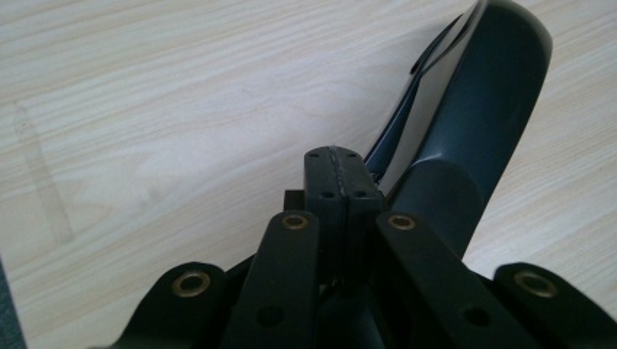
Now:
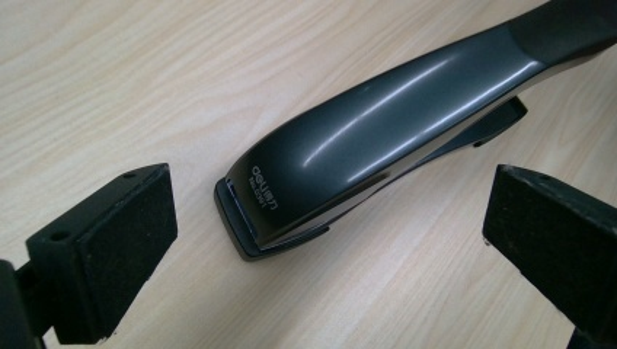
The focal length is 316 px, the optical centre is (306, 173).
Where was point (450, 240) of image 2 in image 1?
[604, 242]
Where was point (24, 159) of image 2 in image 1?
[269, 51]
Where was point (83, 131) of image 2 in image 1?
[314, 41]
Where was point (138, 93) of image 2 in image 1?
[361, 21]
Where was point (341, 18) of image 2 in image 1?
out of view
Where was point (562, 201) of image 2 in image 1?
on the gripper
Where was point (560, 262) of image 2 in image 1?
on the gripper
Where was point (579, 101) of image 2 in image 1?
out of view
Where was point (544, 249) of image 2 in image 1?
on the gripper
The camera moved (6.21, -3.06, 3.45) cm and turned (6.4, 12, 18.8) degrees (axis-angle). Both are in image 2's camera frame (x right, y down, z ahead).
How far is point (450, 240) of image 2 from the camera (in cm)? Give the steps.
Match in image 1: (604, 242)
Lens distortion: small
With the camera's turn undone = (604, 242) rotated by (-6.4, -12, -18.8) degrees = (512, 189)
Parallax in x = 512 - 450 = 62 px
Pixels from centre = 512 - 306 = 206 px
Depth = (focal length · move right - pixels from centre · move ahead) / parallax = (316 · 6.21 - 206 · 3.45) / 62 = (1962.36 - 710.7) / 62 = 1251.66 / 62 = 20.2 cm
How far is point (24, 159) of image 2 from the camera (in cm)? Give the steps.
Match in image 1: (269, 51)
Lens distortion: small
With the camera's turn undone = (269, 51) rotated by (-6.4, -12, -18.8) degrees = (169, 113)
Parallax in x = 169 - 24 = 145 px
Pixels from centre = 169 - 306 = -137 px
Depth = (focal length · move right - pixels from centre · move ahead) / parallax = (316 · 6.21 - (-137) · 3.45) / 145 = (1962.36 - (-472.65)) / 145 = 2435.01 / 145 = 16.8 cm
